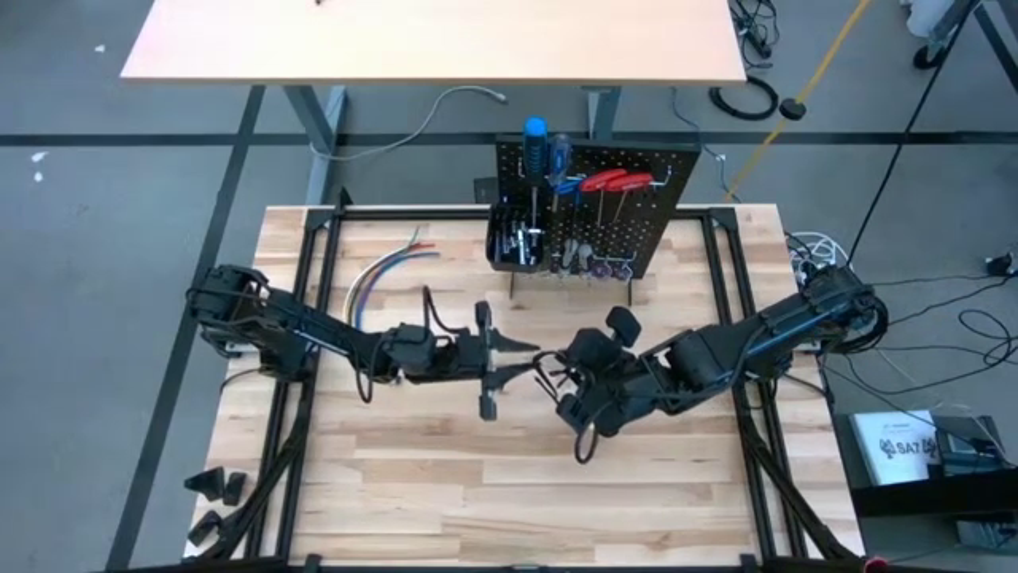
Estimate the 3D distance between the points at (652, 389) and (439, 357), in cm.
33.1
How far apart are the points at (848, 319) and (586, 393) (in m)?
0.345
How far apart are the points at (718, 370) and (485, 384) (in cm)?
33.4
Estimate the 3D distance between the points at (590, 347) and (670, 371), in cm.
10.3
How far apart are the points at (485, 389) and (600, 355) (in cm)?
19.5
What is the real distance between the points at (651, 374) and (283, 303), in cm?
48.9
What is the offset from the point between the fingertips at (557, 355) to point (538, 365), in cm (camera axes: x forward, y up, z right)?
-1.2, -1.3, -3.1
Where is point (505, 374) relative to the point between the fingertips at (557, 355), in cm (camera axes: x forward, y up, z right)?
-2.4, -2.6, -8.2
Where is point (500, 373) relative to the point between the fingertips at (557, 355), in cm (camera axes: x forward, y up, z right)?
-2.9, -2.2, -8.9
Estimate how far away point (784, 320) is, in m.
0.601
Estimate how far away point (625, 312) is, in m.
0.734
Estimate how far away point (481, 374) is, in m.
0.777
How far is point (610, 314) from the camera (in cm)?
74.2
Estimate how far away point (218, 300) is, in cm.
67.2
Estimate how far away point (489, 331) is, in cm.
80.1
